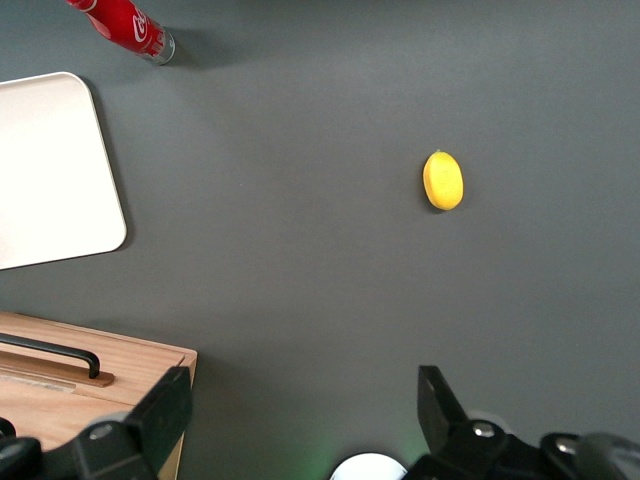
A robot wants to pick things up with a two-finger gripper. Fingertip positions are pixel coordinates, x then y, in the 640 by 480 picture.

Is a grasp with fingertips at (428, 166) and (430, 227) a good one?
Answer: No

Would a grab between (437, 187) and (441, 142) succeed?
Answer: No

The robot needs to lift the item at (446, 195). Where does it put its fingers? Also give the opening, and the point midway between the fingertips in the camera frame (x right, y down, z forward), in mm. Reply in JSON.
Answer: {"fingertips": [[412, 185], [466, 174]], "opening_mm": 80, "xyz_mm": [169, -89, 565]}

